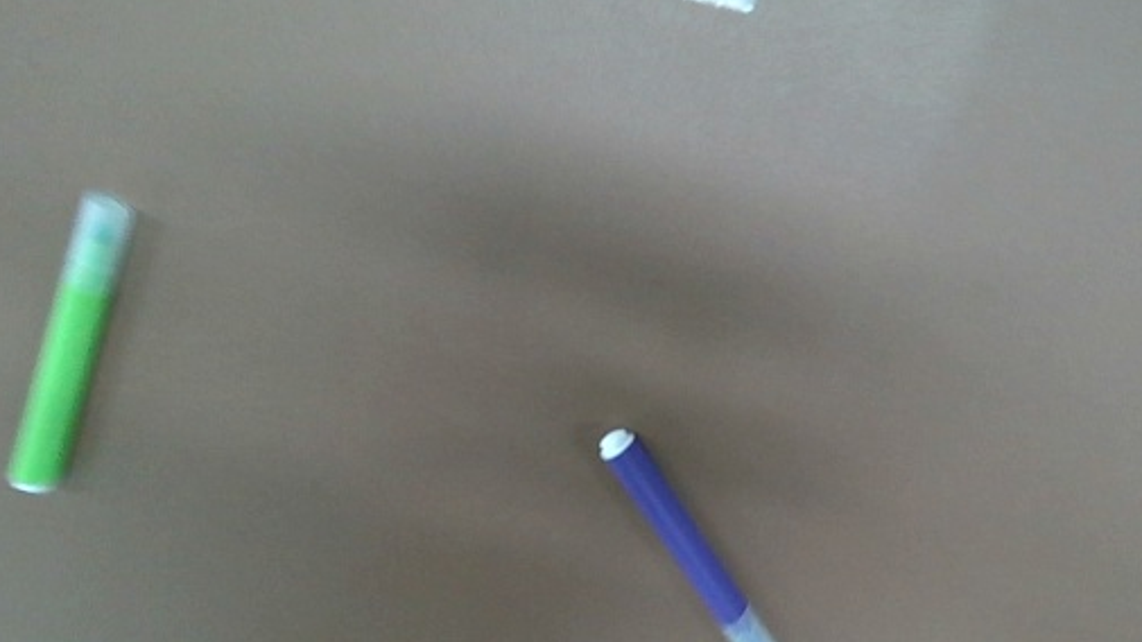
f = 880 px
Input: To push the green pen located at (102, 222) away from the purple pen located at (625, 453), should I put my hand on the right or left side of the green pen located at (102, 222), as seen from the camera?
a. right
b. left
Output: a
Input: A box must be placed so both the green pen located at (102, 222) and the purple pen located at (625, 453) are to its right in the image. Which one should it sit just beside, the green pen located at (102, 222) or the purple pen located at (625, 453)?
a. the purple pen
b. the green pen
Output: b
